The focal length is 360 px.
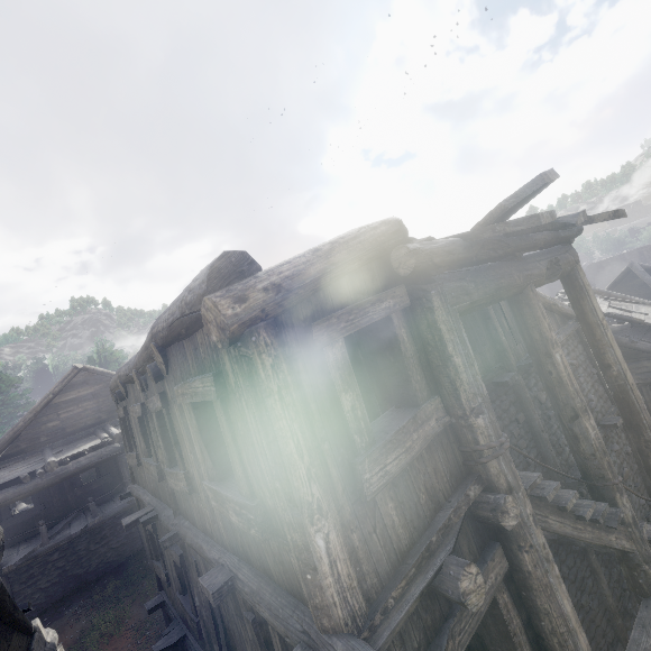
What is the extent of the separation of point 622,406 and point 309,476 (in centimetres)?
688

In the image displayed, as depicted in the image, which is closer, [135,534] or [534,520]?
[534,520]

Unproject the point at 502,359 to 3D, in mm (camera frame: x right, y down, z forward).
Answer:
(4141, 796, 8355)

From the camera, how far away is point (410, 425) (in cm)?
344

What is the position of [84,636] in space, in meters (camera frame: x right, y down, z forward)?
(-8.24, 10.65, 12.83)

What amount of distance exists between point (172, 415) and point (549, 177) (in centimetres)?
547

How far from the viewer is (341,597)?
2.62m

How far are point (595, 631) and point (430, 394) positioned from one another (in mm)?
8316

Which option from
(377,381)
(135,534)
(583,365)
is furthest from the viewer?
(135,534)

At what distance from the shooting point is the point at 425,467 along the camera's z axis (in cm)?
355

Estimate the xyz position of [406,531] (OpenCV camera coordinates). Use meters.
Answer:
(0.71, 1.80, 3.19)

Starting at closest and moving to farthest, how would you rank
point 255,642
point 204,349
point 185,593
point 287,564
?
1. point 287,564
2. point 204,349
3. point 255,642
4. point 185,593

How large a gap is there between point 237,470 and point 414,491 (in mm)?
1633

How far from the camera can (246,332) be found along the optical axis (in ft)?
9.10

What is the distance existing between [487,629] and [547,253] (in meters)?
5.25

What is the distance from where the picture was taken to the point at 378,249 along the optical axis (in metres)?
3.76

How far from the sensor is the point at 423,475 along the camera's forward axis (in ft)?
11.5

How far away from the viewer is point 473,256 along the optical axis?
13.9ft

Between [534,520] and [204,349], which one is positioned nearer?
[204,349]

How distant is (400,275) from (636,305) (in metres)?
16.5

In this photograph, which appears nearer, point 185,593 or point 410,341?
point 410,341

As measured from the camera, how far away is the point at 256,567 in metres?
3.69

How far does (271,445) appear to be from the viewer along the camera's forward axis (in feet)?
8.95
